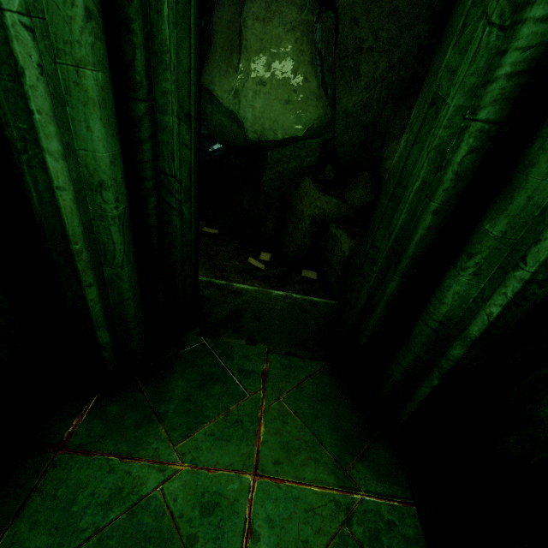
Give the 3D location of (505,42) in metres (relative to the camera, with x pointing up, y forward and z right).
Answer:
(0.93, 1.10, 0.93)

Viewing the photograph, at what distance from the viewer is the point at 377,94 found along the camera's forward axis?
750 centimetres

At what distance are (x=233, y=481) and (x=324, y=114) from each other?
8311mm

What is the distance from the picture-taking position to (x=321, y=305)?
9.27 feet

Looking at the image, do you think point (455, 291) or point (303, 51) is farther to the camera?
point (303, 51)

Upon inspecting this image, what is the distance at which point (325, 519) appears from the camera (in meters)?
1.41

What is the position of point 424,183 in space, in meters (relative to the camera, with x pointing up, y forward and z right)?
(0.48, 1.47, 0.80)

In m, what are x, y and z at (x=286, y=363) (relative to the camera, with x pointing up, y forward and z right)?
(-0.71, 2.17, 0.10)

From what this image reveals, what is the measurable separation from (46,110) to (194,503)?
1770 mm

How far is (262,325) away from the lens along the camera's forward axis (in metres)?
2.45

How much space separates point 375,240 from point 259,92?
7083mm

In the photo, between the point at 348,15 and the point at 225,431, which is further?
the point at 348,15

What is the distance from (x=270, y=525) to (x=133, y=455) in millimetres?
806

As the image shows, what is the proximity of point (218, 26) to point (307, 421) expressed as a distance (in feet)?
29.1

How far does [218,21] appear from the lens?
22.3 feet

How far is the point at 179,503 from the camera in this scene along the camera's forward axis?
1354mm

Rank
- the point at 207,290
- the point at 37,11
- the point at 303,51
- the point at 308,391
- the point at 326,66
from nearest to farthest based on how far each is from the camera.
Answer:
the point at 37,11 → the point at 308,391 → the point at 207,290 → the point at 303,51 → the point at 326,66

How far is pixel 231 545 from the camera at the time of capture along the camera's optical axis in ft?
4.16

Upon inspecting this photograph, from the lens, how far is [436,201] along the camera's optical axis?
142cm

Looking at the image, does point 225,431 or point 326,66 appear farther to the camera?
point 326,66

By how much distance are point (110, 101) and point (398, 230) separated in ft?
5.03

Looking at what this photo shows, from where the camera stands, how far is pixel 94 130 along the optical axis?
1.01 meters

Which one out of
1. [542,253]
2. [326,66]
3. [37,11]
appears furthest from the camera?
[326,66]
